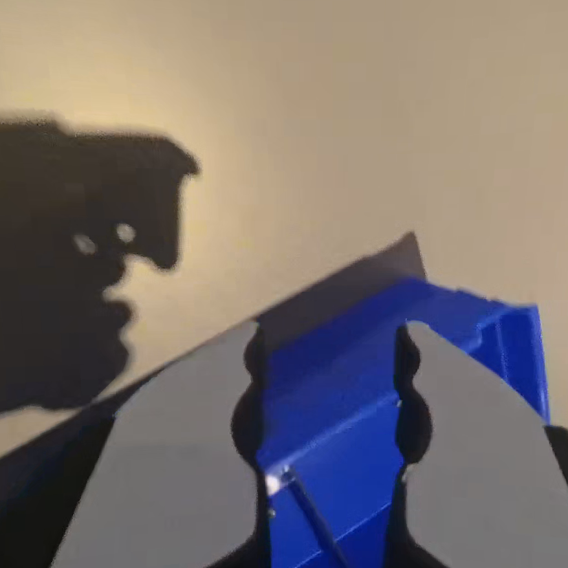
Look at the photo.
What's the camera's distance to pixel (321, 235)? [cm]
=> 31.1 cm.
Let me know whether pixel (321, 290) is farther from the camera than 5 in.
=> Yes.
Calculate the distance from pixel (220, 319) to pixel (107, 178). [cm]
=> 9.2 cm.
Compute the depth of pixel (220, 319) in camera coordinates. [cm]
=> 30.2 cm.
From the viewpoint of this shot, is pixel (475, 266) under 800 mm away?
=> Yes.
